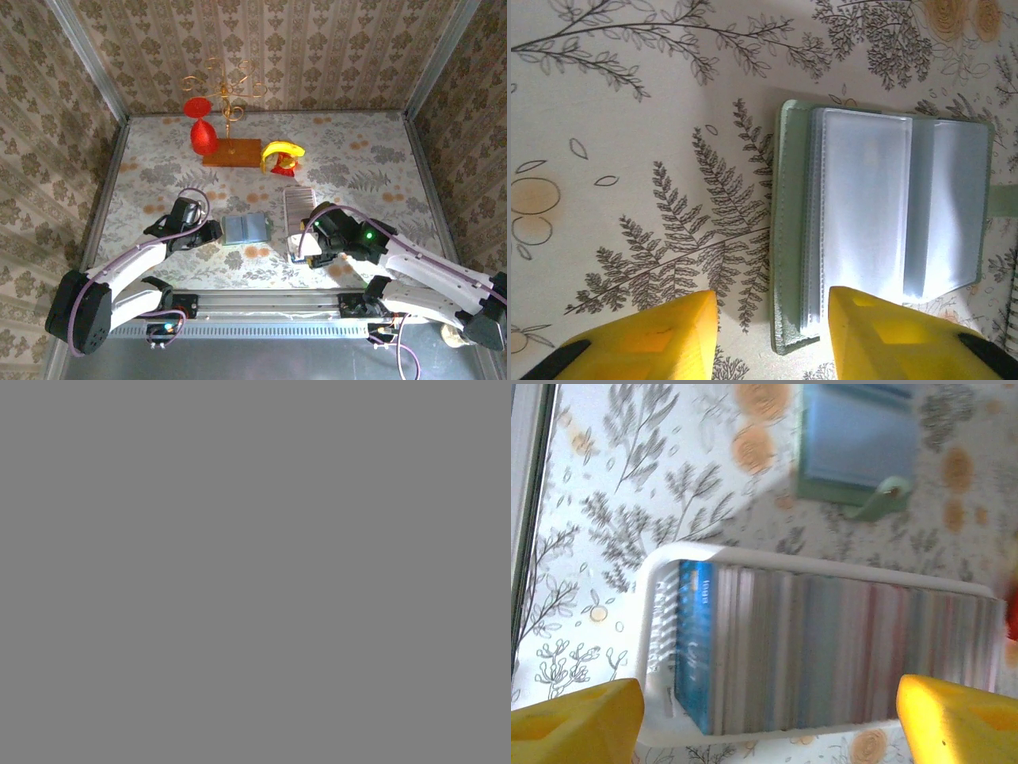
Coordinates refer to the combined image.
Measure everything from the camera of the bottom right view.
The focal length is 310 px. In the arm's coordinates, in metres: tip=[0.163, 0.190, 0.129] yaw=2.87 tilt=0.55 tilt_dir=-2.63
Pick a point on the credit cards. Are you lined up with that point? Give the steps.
Credit cards: pixel (695, 645)
Spot straight below the gripper: (718, 641)
Offset right in the image: about -0.008 m
Offset up in the image: about -0.005 m
Image right, in the arm's axes = (cos(yaw), sin(yaw)) = (cos(2.87), sin(2.87)) = (-0.963, 0.268)
Image up, in the arm's axes = (-sin(yaw), cos(yaw)) = (-0.268, -0.963)
Move = offset right * image right + offset up * image up = -0.008 * (-0.963, 0.268) + (-0.005) * (-0.268, -0.963) = (0.009, 0.003) m
Goal = tip + move = (0.163, 0.190) + (0.009, 0.003) = (0.172, 0.193) m
Length of the move = sqrt(0.009^2 + 0.003^2) = 0.009 m
Lined up (within 0.02 m)? 0.009 < 0.02, so yes
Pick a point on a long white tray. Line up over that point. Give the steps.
Long white tray: pixel (829, 577)
Spot straight below the gripper: (718, 641)
Offset right in the image: about 0.063 m
Offset up in the image: about 0.028 m
Image right, in the arm's axes = (cos(yaw), sin(yaw)) = (cos(2.87), sin(2.87)) = (-0.963, 0.268)
Image up, in the arm's axes = (-sin(yaw), cos(yaw)) = (-0.268, -0.963)
Move = offset right * image right + offset up * image up = 0.063 * (-0.963, 0.268) + 0.028 * (-0.268, -0.963) = (-0.068, -0.010) m
Goal = tip + move = (0.163, 0.190) + (-0.068, -0.010) = (0.095, 0.180) m
Length of the move = sqrt((-0.068)^2 + (-0.010)^2) = 0.069 m
Already lined up (within 0.02 m)? 0.069 >= 0.02, so no
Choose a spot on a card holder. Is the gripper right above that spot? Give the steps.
Card holder: pixel (859, 447)
Spot straight below the gripper: (718, 641)
Offset right in the image: about 0.118 m
Offset up in the image: about 0.119 m
Image right, in the arm's axes = (cos(yaw), sin(yaw)) = (cos(2.87), sin(2.87)) = (-0.963, 0.268)
Image up, in the arm's axes = (-sin(yaw), cos(yaw)) = (-0.268, -0.963)
Move = offset right * image right + offset up * image up = 0.118 * (-0.963, 0.268) + 0.119 * (-0.268, -0.963) = (-0.146, -0.083) m
Goal = tip + move = (0.163, 0.190) + (-0.146, -0.083) = (0.017, 0.107) m
Length of the move = sqrt((-0.146)^2 + (-0.083)^2) = 0.168 m
Lined up (within 0.02 m)? 0.168 >= 0.02, so no
